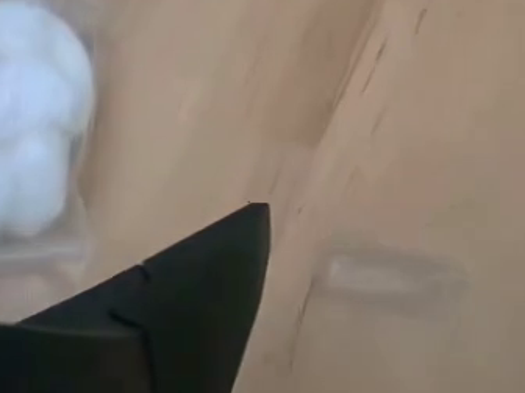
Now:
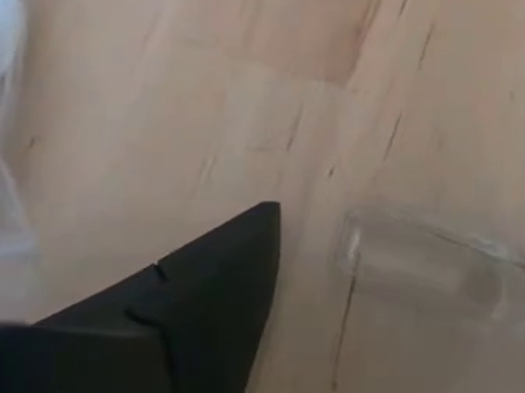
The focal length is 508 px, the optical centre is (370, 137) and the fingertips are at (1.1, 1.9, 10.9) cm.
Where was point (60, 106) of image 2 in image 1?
[116, 158]
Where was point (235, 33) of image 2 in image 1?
[239, 109]
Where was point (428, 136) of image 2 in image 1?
[375, 185]
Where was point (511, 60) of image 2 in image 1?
[444, 127]
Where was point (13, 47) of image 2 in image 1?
[87, 117]
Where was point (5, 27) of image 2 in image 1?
[83, 104]
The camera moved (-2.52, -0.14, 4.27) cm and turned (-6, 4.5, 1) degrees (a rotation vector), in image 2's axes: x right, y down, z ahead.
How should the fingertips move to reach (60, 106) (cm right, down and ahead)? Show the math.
Match in image 1: (116, 158)
Lens distortion: small
With the camera's turn undone = (116, 158) rotated by (6, -4.5, -1) degrees = (64, 109)
Shift in x = 64 - 60 = 4 px, too small to triangulate
Depth ≈ 11.3 cm
Right of the camera = (x - centre x) × depth / focal length = (60 - 370) × 11.3 / 508 = -6.9 cm
Down from the camera = (y - centre y) × depth / focal length = (106 - 137) × 11.3 / 508 = -0.7 cm
From the fingertips = (right, down, depth) - fingertips = (-6.9, -0.7, 11.3) - (1.1, 1.9, 10.9) = (-8.0, -2.6, 0.4) cm
Between the fingers? no
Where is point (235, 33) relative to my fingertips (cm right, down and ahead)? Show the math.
Match in image 1: (239, 109)
Lens distortion: small
With the camera's turn undone = (239, 109) rotated by (6, -4.5, -1) degrees = (193, 57)
Shift in x = 193 - 235 = -42 px
Pixels from centre = 193 - 370 = -177 px
Depth = (focal length × move right - pixels from centre × move ahead) / shift = (508 × (-2.52) - (-177) × 4.27) / (-42) = (-1280.16 - (-755.79)) / (-42) = -524.37 / (-42) = 12.5 cm
Right of the camera = (x - centre x) × depth / focal length = (235 - 370) × 12.5 / 508 = -3.3 cm
Down from the camera = (y - centre y) × depth / focal length = (33 - 137) × 12.5 / 508 = -2.6 cm
From the fingertips = (right, down, depth) - fingertips = (-3.3, -2.6, 12.5) - (1.1, 1.9, 10.9) = (-4.4, -4.5, 1.6) cm
Between the fingers? no
